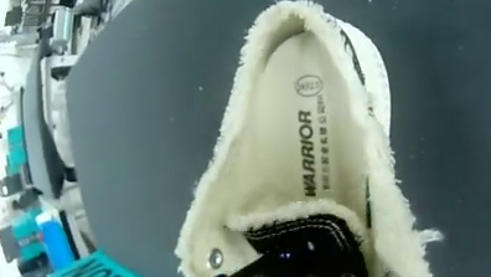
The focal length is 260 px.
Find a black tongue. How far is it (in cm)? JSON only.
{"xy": [327, 232], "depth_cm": 10.9}
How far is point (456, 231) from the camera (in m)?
0.136
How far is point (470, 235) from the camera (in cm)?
13.1
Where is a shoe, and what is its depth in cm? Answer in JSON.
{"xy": [285, 108], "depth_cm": 13.9}
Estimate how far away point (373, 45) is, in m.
0.139
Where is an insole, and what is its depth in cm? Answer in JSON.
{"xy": [299, 150], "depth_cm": 13.7}
